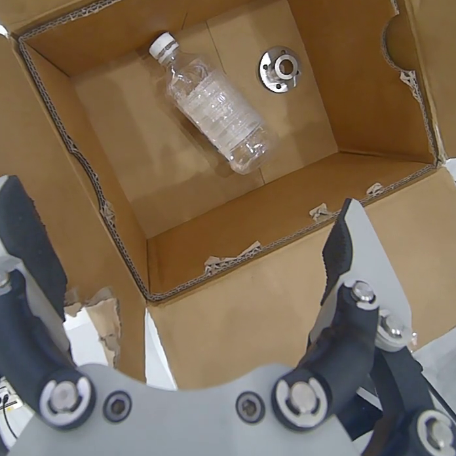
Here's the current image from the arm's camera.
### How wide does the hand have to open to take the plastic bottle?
about 64 millimeters

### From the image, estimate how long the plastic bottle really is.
about 181 millimeters

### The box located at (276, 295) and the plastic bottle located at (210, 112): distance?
about 208 millimeters

